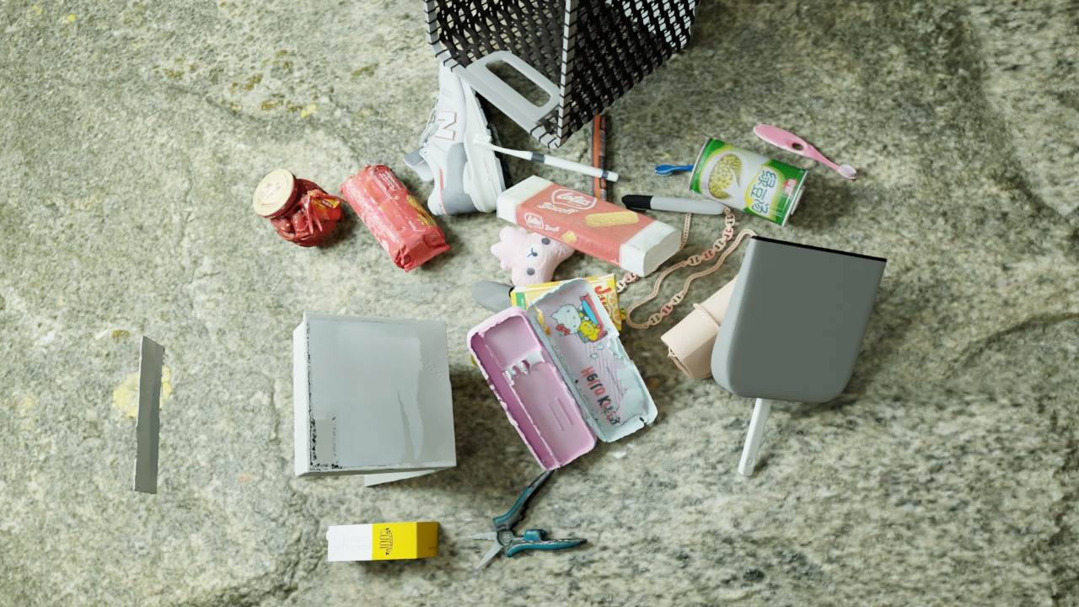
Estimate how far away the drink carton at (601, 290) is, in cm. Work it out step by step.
Opposite edges: (511, 303), (616, 289)
Actual size parallel to the image plane: about 12.0 cm
Size in pixels = sqrt((616 - 511)^2 + (303 - 289)^2) = 106 px
Focal length: about 770 px
Depth = focal length * actual size / size in pixels = 770 * 12.0 / 106 = 87.2 cm
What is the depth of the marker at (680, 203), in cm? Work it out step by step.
Opposite edges: (622, 201), (725, 208)
Actual size parallel to the image plane: about 12.5 cm
Size in pixels = sqrt((725 - 622)^2 + (208 - 201)^2) = 103 px
Depth = focal length * actual size / size in pixels = 770 * 12.5 / 103 = 93.4 cm
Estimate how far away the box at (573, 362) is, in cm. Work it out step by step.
Opposite edges: (508, 307), (585, 453)
Actual size parallel to the image plane: about 18.4 cm
Size in pixels = sqrt((585 - 508)^2 + (453 - 307)^2) = 165 px
Depth = focal length * actual size / size in pixels = 770 * 18.4 / 165 = 85.9 cm
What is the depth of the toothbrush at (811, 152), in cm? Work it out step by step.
Opposite edges: (754, 126), (857, 173)
Actual size parallel to the image plane: about 13.3 cm
Size in pixels = sqrt((857 - 754)^2 + (173 - 126)^2) = 113 px
Depth = focal length * actual size / size in pixels = 770 * 13.3 / 113 = 90.6 cm
